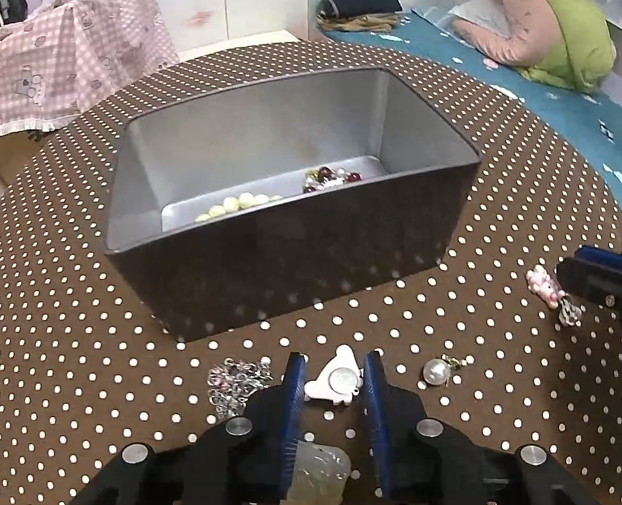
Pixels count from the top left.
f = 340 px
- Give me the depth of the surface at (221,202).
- 8.0 inches.
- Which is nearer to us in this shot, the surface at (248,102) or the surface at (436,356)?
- The surface at (436,356).
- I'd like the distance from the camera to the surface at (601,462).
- 3.8 inches.
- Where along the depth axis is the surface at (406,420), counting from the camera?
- 3.0 inches.
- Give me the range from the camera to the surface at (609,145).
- 31.0 inches.
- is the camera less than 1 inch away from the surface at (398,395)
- No.
